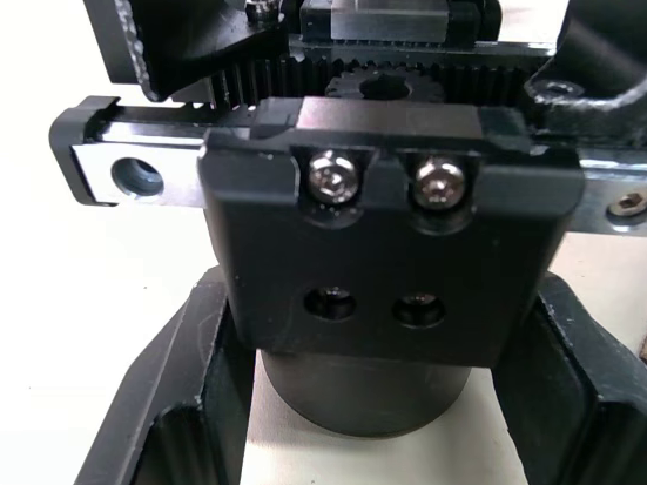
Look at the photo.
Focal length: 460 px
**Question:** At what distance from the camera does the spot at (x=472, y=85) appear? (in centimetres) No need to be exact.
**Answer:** It's 7 centimetres away.

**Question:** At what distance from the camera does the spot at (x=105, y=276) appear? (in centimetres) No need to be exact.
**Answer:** It's 12 centimetres away.

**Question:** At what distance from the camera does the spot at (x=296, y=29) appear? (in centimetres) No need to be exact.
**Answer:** It's 7 centimetres away.

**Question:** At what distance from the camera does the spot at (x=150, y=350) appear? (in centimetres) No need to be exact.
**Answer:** It's 7 centimetres away.

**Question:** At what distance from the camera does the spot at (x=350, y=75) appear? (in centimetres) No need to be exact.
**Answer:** It's 7 centimetres away.

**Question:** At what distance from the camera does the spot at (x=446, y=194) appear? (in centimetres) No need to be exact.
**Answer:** It's 5 centimetres away.

